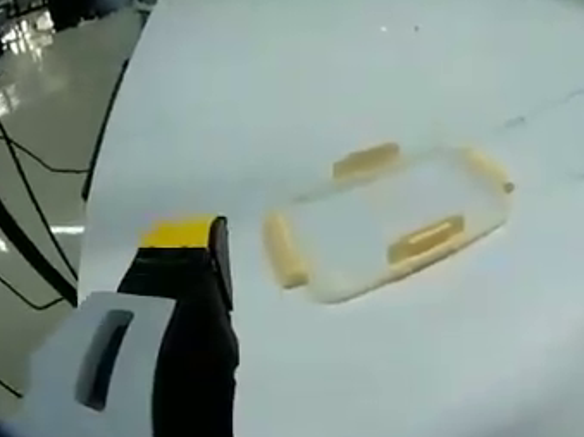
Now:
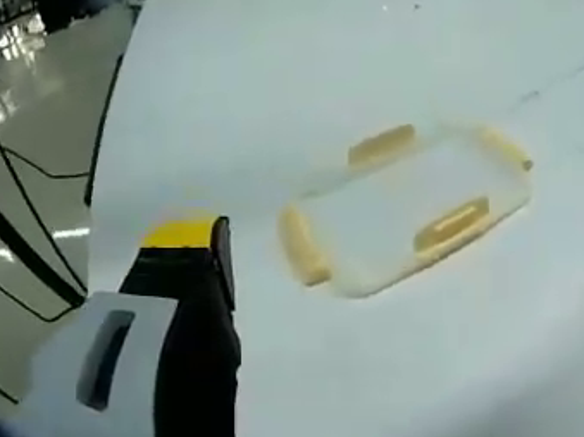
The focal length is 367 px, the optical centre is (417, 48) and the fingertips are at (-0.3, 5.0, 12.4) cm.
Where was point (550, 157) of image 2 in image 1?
[533, 181]
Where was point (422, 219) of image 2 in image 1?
[397, 232]
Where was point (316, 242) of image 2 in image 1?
[296, 247]
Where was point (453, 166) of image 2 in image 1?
[436, 184]
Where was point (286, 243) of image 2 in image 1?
[269, 246]
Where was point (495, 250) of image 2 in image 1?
[470, 267]
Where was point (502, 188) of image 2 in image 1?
[480, 208]
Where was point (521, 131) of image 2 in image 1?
[506, 154]
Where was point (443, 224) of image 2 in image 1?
[417, 238]
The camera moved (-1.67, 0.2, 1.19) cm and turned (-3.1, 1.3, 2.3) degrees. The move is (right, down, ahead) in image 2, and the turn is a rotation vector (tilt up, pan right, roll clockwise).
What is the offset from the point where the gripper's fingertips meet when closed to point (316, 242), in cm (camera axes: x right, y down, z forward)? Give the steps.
In image 1: (296, 247)
Lens distortion: too large to triangulate
Depth by eye: about 23.0 cm
Right of the camera: about -7.3 cm
Down from the camera: about 14.0 cm
From the fingertips = (right, down, depth) - fingertips = (-7.3, 14.0, 23.0) - (-0.3, 5.0, 12.4) = (-7.0, 9.0, 10.6) cm
Would closing now pinch that exact spot? no
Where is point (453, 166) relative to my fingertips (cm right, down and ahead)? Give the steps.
In image 1: (436, 184)
Lens distortion: small
Without the rotation = (436, 184) rotated by (3.1, -1.3, -2.3) degrees = (432, 161)
Disparity in x = 432 - 453 = -21 px
Pixels from centre = 432 - 417 = 15 px
Depth = (focal length * move right - pixels from centre * move ahead) / disparity = (367 * (-1.67) - 15 * 1.19) / (-21) = (-612.89 - 17.85) / (-21) = -630.74 / (-21) = 30.0 cm
Right of the camera: about 3.1 cm
Down from the camera: about 10.0 cm
From the fingertips = (right, down, depth) - fingertips = (3.1, 10.0, 30.0) - (-0.3, 5.0, 12.4) = (3.4, 5.0, 17.6) cm
Would closing now pinch that exact spot? no
